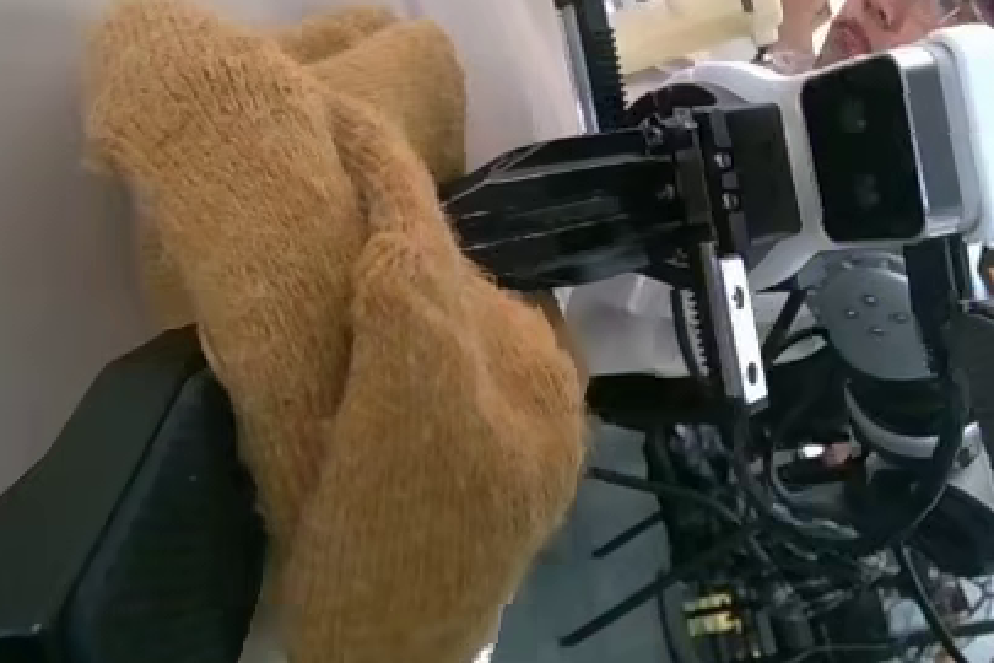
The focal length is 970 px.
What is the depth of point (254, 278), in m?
0.08
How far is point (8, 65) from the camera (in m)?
0.11
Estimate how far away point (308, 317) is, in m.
0.08
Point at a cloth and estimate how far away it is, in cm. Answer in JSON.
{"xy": [403, 396], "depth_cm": 7.9}
